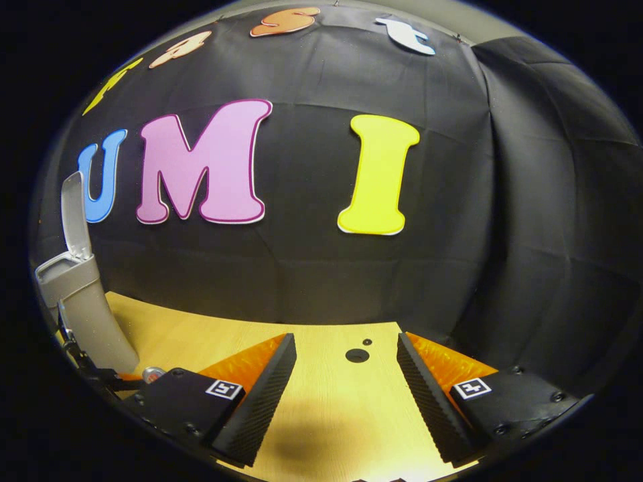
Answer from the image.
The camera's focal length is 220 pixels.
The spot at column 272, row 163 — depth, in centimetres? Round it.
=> 41
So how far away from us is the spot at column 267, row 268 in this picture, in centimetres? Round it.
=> 49
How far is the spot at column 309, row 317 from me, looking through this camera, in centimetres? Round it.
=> 55
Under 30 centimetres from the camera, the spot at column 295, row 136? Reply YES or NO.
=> NO
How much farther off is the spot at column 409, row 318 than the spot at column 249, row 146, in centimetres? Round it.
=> 19
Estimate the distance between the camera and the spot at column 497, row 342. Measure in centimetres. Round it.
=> 40
